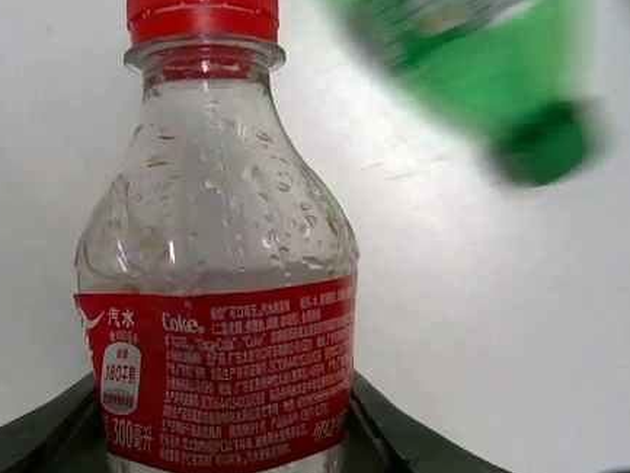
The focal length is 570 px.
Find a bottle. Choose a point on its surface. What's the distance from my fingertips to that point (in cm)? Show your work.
Where the fingertips would meet: pixel (232, 370), depth ≈ 14.9 cm
Bottle: pixel (216, 258), depth ≈ 9.3 cm
Forward = object depth - fingertip depth = 9.3 - 14.9 = -5.6 cm
Right of the fingertips ≈ 0.0 cm
Down from the fingertips ≈ -2.4 cm
Distance = √(forward² + right² + down²) = √((-5.6)² + 0.0² + (-2.4)²) = 6.1 cm
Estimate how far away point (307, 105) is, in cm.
23.1
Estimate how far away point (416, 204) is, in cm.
23.6
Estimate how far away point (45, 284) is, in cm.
25.3
